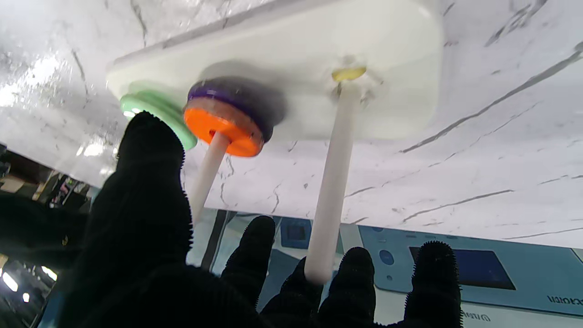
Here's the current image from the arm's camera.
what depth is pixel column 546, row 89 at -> Its depth is about 10.4 cm.
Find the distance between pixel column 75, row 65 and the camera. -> Depth: 19.2 cm.
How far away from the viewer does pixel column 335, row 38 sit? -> I'd say 10.1 cm.
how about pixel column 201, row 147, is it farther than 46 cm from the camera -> no
